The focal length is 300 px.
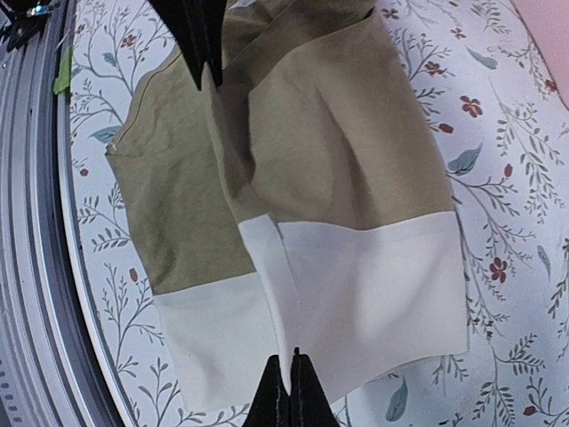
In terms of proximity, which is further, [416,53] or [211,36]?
[416,53]

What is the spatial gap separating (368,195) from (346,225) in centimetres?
2.1

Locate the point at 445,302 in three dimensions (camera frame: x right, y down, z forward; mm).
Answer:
(86, 49, 143)

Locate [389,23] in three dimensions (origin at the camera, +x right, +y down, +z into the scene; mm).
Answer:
(76, -138, 184)

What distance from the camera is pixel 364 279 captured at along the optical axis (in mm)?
145

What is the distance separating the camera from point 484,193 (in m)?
0.153

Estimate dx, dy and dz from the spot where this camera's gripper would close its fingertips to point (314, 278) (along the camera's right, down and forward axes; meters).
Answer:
(0.011, -0.022, 0.043)

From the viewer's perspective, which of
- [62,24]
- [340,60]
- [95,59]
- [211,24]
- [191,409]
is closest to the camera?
[211,24]

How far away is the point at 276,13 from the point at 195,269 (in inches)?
7.14

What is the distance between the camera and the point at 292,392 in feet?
0.232

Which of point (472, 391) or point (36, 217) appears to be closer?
point (472, 391)

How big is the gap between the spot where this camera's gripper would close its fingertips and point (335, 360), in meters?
0.046

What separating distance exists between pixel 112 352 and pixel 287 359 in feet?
0.453

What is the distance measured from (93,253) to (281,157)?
13.7 centimetres

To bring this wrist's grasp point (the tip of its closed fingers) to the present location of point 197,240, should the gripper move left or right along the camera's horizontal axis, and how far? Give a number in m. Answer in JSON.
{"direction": "left", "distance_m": 0.050}

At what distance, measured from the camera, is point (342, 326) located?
13.5cm

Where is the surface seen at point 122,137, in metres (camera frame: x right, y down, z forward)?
(-0.114, -0.051, 0.185)

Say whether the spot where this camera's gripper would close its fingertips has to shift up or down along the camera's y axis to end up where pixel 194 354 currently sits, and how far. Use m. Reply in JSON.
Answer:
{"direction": "down", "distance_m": 0.027}

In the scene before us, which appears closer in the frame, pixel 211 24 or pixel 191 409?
pixel 211 24

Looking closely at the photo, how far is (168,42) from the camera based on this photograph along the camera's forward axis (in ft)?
0.661

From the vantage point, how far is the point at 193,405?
5.73 inches

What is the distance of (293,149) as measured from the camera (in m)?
0.155

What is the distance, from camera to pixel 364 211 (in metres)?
0.155

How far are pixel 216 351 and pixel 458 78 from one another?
0.227m

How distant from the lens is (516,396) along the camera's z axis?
12.5 cm

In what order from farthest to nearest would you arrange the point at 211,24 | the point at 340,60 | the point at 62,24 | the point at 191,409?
the point at 62,24, the point at 340,60, the point at 191,409, the point at 211,24

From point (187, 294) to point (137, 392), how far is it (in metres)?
0.078
